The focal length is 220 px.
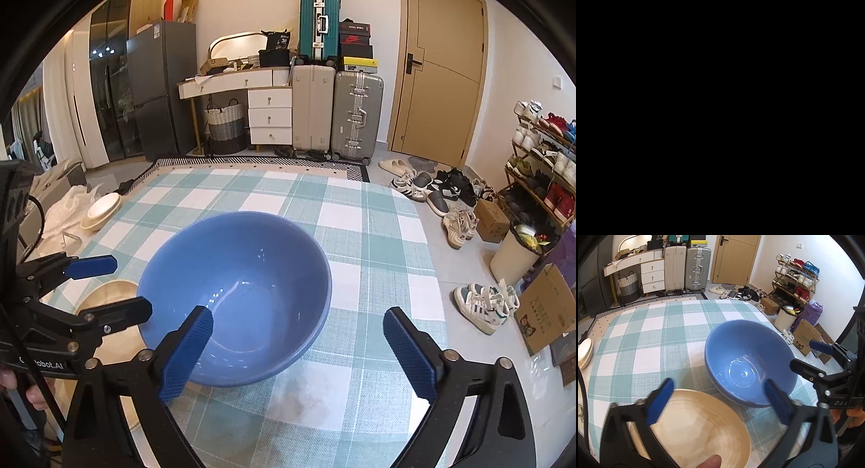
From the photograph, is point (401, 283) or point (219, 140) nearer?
point (401, 283)

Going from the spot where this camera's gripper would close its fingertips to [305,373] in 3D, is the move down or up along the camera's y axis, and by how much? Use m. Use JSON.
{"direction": "down", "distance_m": 0.091}

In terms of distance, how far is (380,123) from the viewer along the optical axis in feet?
5.744

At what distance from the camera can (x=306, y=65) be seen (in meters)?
1.172

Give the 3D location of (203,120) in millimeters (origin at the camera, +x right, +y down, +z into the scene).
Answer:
(-943, -1279, 1763)

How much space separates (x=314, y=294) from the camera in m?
0.186

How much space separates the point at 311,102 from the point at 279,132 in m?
0.354

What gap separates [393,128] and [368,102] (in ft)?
2.190

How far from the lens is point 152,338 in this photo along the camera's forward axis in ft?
0.470

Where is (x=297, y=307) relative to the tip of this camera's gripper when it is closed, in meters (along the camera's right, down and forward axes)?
(-0.003, 0.019, 0.080)

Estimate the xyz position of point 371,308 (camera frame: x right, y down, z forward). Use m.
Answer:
(0.088, 0.074, 0.255)

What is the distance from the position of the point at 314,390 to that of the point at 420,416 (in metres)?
0.123

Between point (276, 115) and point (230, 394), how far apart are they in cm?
172.3

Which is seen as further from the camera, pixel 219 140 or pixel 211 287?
pixel 219 140

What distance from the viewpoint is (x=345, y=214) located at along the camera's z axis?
1.286 ft

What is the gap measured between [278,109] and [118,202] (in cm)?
133.3

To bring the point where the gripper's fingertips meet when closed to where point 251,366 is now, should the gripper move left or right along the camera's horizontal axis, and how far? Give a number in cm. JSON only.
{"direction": "left", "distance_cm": 4.5}

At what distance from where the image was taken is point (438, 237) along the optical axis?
40.27 inches

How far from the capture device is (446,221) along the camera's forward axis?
105.6cm

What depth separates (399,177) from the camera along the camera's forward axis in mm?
1504

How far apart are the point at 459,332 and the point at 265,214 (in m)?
0.860

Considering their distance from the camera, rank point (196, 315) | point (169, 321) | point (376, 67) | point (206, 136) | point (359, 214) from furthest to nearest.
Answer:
1. point (206, 136)
2. point (376, 67)
3. point (359, 214)
4. point (169, 321)
5. point (196, 315)

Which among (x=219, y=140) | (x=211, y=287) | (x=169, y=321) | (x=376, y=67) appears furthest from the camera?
(x=219, y=140)

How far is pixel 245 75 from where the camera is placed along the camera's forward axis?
4.026ft

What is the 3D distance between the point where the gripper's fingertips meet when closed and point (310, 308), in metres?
0.059

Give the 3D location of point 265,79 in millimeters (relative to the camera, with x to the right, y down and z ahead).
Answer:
(-250, -1242, 1247)

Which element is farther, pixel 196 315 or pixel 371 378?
pixel 371 378
